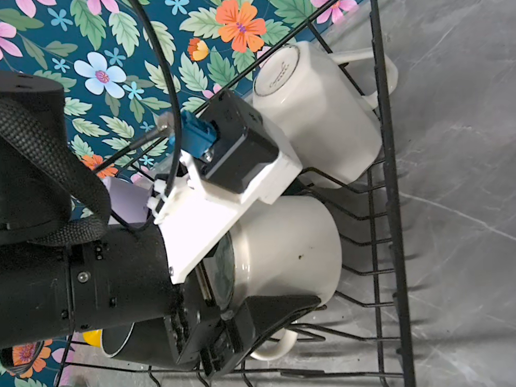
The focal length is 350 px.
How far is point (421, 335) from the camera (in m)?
0.27
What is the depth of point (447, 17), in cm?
35.1
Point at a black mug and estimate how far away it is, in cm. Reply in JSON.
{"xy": [126, 341], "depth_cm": 34.9}
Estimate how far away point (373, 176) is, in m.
0.35
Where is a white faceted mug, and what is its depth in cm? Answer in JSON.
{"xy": [315, 110], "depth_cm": 28.7}
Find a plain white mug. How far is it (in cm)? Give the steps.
Pixel: (282, 255)
Opposite edges: (213, 255), (341, 247)
Apparent size = sqrt((341 - 213)**2 + (255 - 247)**2) = 128 px
Actual size ~ 9.0 cm
Distance from the camera = focal length * actual size / apparent size = 350 * 9.0 / 128 = 24.6 cm
